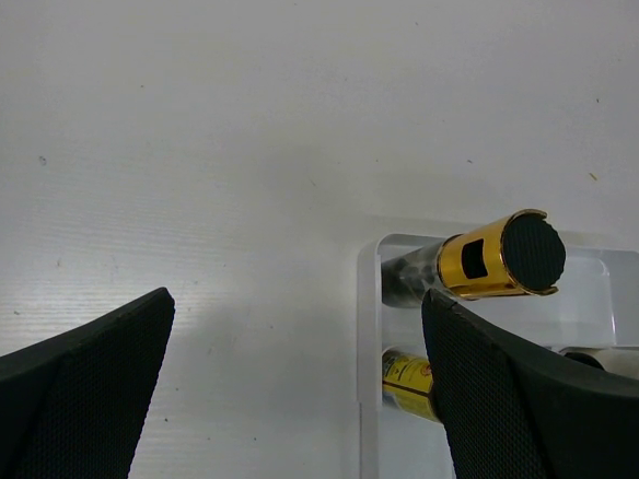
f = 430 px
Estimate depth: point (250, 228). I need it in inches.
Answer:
Looks like 13.9 inches.
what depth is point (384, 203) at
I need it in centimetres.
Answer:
Around 38.7 centimetres.
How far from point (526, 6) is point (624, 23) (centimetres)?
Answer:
roughly 13.2 centimetres
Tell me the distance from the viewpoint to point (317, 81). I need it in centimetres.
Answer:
Its depth is about 39.4 centimetres.
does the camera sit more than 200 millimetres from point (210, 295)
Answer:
yes
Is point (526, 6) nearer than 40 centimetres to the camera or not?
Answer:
no
